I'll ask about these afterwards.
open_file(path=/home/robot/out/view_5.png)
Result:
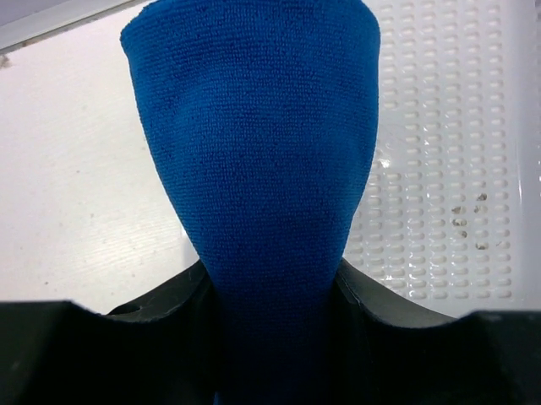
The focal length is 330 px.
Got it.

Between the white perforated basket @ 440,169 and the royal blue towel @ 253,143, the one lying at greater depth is the white perforated basket.
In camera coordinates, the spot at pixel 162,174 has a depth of 97 mm.
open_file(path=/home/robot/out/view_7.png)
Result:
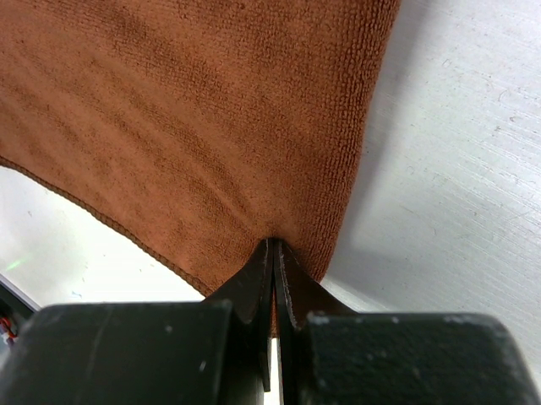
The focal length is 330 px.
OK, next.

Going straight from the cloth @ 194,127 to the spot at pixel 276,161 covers 39 mm.
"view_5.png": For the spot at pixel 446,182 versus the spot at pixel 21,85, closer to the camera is the spot at pixel 446,182.
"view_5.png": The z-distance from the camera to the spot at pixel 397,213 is 264 mm.
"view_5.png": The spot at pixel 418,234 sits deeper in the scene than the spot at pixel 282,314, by 168 mm.
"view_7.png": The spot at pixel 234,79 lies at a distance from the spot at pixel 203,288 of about 113 mm.
